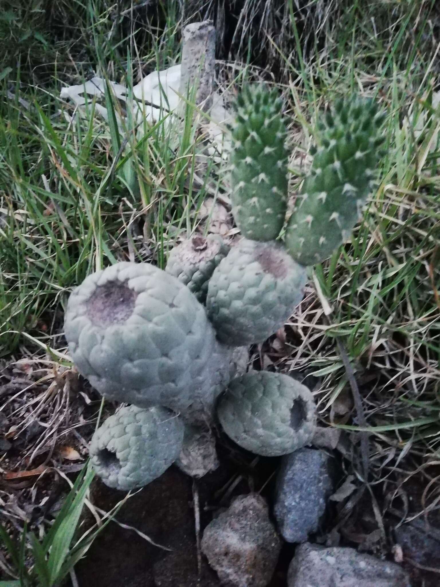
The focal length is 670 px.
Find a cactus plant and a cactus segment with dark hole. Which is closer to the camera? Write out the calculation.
Cactus plant: pixel (240, 308), depth ≈ 43.7 cm
Cactus segment with dark hole: pixel (143, 337), depth ≈ 38.7 cm
Compare the depths: 38.7 < 43.7
Answer: cactus segment with dark hole
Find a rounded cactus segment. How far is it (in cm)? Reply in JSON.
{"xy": [336, 181], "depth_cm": 39.8}
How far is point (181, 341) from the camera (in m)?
0.408
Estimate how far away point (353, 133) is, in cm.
38.5
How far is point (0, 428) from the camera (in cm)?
61.9
